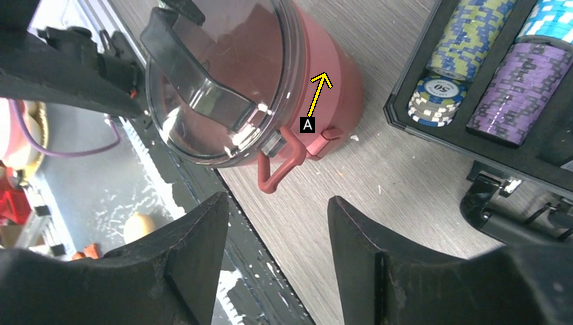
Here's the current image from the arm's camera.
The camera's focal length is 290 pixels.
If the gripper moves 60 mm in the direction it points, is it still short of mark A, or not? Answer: yes
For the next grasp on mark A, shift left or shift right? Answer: right
